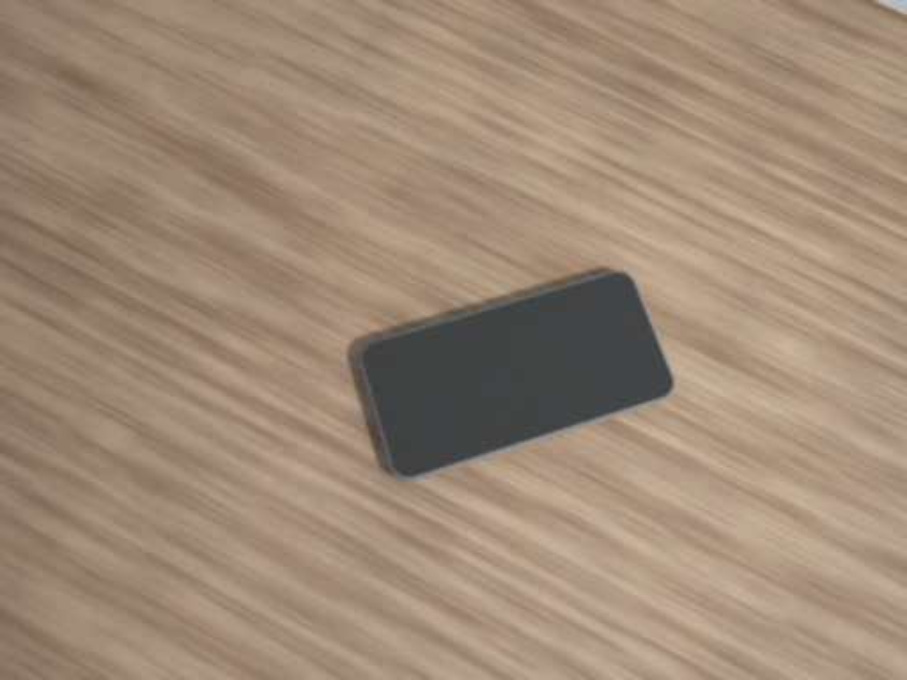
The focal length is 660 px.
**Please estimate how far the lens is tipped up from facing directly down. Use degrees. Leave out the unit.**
15

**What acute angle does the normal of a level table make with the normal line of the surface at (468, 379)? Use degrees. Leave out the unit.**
0

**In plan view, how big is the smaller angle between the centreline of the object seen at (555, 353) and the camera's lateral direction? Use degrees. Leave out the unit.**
18

